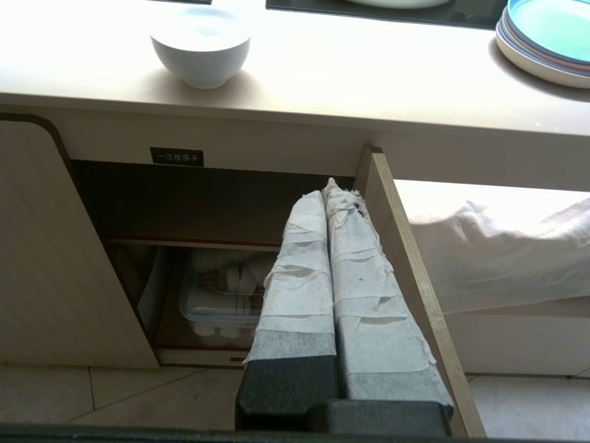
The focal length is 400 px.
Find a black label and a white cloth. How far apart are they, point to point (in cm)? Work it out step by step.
Black label: at (177, 157), depth ≈ 53.6 cm
White cloth: at (543, 245), depth ≈ 80.5 cm
Difference in the image plane ≈ 67.6 cm
Depth difference = 80.5 - 53.6 = 26.9 cm
Total distance = √(difference in the image plane² + depth difference²) = √(67.6² + 26.9²) = 72.8 cm
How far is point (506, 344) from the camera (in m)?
1.05
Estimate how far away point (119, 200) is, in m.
0.92
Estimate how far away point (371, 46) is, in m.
0.59
